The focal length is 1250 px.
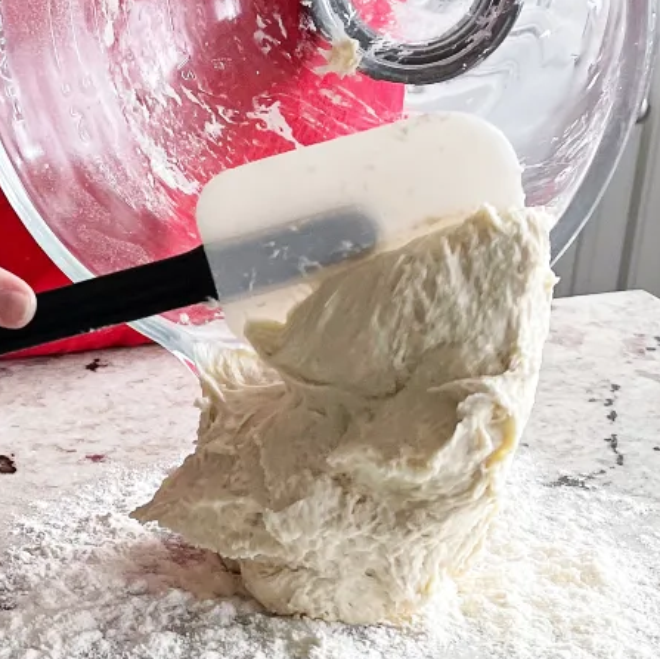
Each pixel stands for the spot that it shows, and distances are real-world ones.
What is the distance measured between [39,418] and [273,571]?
0.90 ft

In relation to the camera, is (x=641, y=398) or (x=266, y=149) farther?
(x=641, y=398)

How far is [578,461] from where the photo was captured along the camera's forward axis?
0.84m

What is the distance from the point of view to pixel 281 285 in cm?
64

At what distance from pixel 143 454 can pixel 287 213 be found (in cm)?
28

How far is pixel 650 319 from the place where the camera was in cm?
104

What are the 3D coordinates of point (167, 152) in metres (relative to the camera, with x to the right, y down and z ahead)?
(-0.10, -0.10, 0.74)

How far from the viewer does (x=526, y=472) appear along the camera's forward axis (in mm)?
832

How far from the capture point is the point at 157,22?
2.47 ft

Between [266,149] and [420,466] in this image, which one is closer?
[420,466]

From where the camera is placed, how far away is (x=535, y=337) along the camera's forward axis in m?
0.64

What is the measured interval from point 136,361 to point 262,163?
37cm

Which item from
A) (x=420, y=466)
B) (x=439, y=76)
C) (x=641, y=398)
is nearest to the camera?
(x=420, y=466)

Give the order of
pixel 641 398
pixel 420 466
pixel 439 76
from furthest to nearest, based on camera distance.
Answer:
pixel 641 398
pixel 439 76
pixel 420 466

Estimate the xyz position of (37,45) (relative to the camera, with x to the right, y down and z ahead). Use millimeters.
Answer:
(-166, -162, 716)

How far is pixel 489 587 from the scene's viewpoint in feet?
2.33

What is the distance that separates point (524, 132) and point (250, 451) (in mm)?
242

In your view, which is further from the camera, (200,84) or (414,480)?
(200,84)

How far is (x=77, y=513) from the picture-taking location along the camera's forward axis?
2.51ft

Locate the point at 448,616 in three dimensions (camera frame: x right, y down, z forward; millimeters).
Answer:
(65, 158, 684)

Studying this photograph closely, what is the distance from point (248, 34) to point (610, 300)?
46 centimetres

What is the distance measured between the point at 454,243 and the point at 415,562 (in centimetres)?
17

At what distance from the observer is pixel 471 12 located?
722mm
